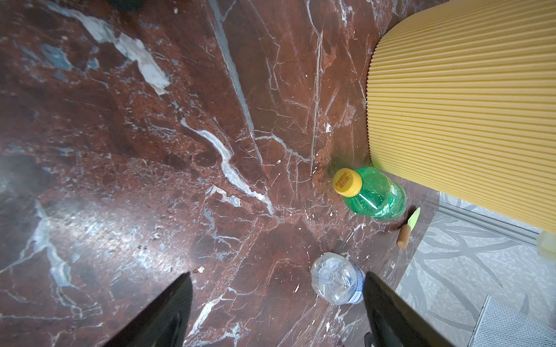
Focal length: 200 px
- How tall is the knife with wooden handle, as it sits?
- 1.3 in
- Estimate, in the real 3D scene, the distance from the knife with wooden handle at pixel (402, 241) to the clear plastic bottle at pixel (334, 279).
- 12.1 in
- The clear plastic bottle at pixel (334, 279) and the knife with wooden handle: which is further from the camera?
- the knife with wooden handle
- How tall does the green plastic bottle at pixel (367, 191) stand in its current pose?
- 2.5 in
